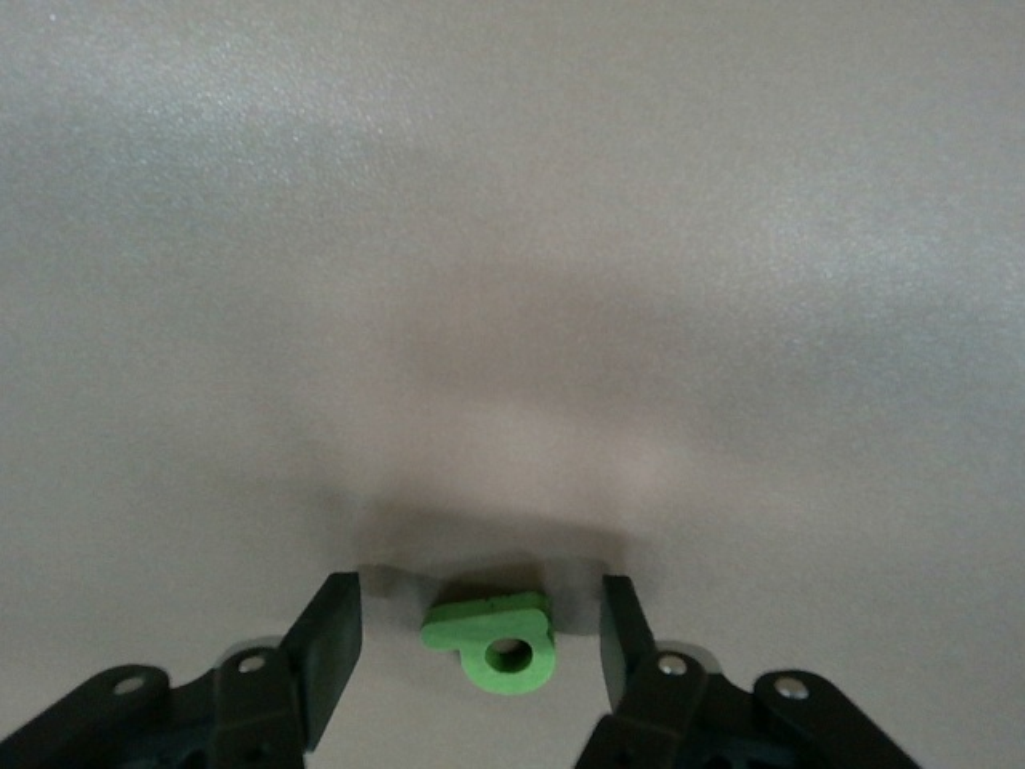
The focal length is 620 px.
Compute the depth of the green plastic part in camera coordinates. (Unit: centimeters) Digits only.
15.8

